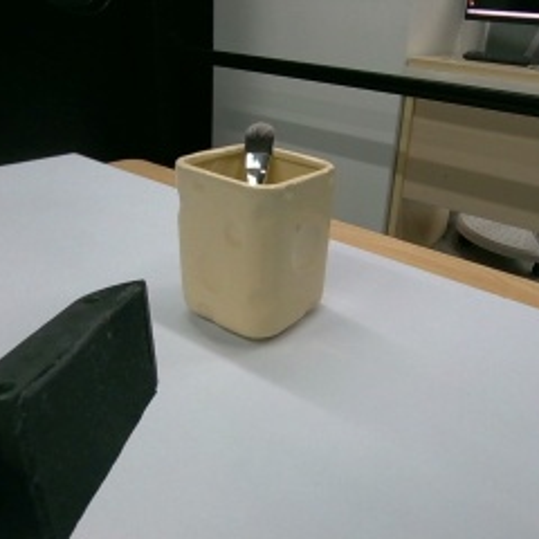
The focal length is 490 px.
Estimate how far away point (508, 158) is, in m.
1.361
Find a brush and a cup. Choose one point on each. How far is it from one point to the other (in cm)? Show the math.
Brush: at (257, 140), depth ≈ 34.0 cm
Cup: at (254, 227), depth ≈ 27.8 cm
Offset across the image ≈ 6.7 cm
Depth offset = 34.0 - 27.8 = 6.2 cm
Total distance = √(offset across the image² + depth offset²) = √(6.7² + 6.2²) = 9.1 cm
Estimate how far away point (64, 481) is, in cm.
6.5
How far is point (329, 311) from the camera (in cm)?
36.4
